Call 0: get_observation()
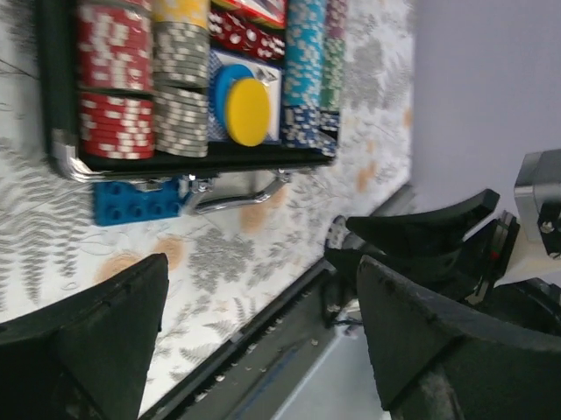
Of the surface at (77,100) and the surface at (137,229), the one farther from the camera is the surface at (137,229).
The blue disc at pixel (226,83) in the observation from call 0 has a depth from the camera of 10 inches.
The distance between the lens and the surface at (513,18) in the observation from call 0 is 24 inches.
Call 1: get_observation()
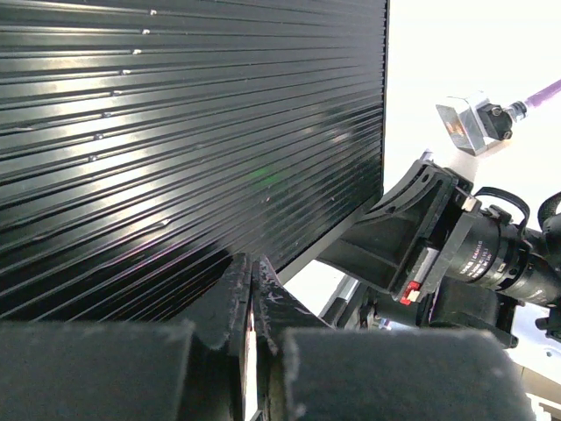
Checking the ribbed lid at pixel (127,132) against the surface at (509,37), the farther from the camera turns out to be the surface at (509,37).
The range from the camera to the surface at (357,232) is 12 inches.
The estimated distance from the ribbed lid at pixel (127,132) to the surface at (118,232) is 1 inch.
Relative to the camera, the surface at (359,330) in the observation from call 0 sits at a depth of 25 inches.
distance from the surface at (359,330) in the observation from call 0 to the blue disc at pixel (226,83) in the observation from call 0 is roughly 20 inches
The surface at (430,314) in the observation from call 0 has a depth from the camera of 3 inches.
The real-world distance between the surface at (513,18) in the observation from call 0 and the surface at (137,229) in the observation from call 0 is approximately 26 inches.
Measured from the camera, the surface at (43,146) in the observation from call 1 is 3 inches away.
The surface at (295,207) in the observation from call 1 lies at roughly 7 inches from the camera.
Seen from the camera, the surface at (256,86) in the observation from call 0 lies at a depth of 11 inches.
